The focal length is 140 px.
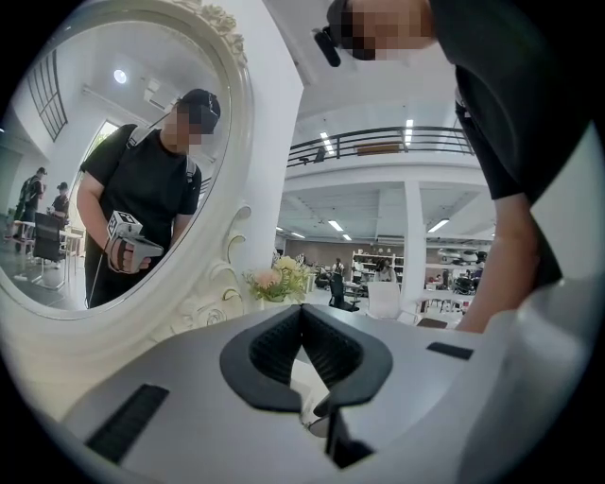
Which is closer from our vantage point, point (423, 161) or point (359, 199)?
point (423, 161)

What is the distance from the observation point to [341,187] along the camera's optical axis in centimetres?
240.9

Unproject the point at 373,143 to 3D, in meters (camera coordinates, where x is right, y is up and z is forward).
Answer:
(1.444, 1.939, 2.334)

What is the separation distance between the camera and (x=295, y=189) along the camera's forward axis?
2.73 metres

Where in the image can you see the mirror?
(113,170)

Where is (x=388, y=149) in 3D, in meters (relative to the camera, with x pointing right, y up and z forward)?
(1.629, 1.687, 2.140)

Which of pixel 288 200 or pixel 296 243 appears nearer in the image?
pixel 288 200

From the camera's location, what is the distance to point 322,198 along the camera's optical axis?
10.421 feet

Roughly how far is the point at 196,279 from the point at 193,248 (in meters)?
0.05

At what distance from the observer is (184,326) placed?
0.17m

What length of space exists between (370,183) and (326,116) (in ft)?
9.38

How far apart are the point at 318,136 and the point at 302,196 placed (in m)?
2.56

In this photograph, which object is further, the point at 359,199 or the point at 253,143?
the point at 359,199

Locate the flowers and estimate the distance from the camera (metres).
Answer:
[279,281], 0.330 metres

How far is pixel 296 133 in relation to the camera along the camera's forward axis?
3.91 metres

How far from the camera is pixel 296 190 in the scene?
108.25 inches

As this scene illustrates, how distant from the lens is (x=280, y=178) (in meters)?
0.47

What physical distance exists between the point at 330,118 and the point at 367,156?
94.62 inches

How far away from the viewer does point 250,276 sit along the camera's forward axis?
324mm
